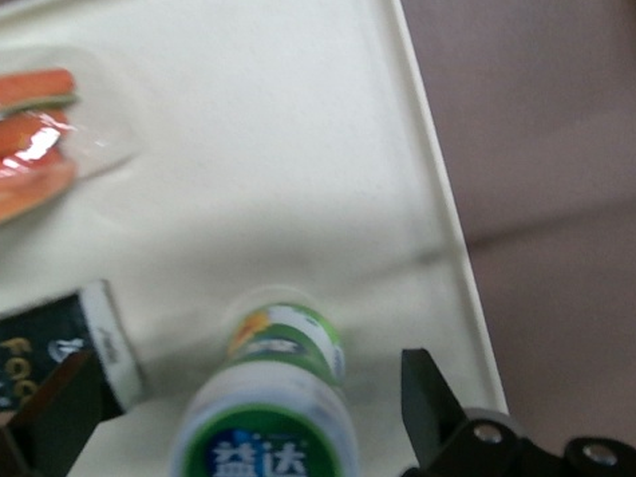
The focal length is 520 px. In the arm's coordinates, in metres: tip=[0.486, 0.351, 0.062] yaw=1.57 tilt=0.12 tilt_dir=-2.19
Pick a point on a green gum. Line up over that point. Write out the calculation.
Green gum: pixel (271, 425)
Going straight down, the gripper lands at: (254, 354)
Error right in the image ≈ 0.007 m
Error up in the image ≈ -0.011 m
Image right, in the arm's axes = (cos(yaw), sin(yaw)) = (cos(1.57), sin(1.57)) = (0.001, 1.000)
Image up, in the arm's axes = (-sin(yaw), cos(yaw)) = (-1.000, 0.001)
Move = error right × image right + error up × image up = 0.007 × (0.001, 1.000) + (-0.011) × (-1.000, 0.001) = (0.011, 0.007) m
Goal = tip + move = (0.486, 0.351) + (0.011, 0.007) = (0.497, 0.358) m
Distance to move = √(0.011² + 0.007²) = 0.013 m
Lined up already (within 0.02 m)? 0.013 < 0.02, so yes
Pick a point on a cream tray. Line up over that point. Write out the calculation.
Cream tray: pixel (295, 56)
Going straight down, the gripper lands at: (254, 354)
Error right in the image ≈ 0.008 m
Error up in the image ≈ 0.100 m
Image right, in the arm's axes = (cos(yaw), sin(yaw)) = (cos(1.57), sin(1.57)) = (0.001, 1.000)
Image up, in the arm's axes = (-sin(yaw), cos(yaw)) = (-1.000, 0.001)
Move = error right × image right + error up × image up = 0.008 × (0.001, 1.000) + 0.100 × (-1.000, 0.001) = (-0.100, 0.008) m
Goal = tip + move = (0.486, 0.351) + (-0.100, 0.008) = (0.386, 0.359) m
Distance to move = √((-0.100)² + 0.008²) = 0.100 m
Lined up already (within 0.02 m)? 0.100 ≥ 0.02, so no
